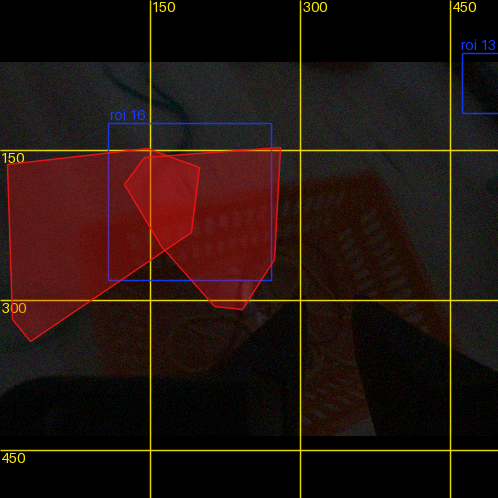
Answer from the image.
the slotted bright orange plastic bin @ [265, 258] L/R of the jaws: Left
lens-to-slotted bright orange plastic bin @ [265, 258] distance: 0.214m
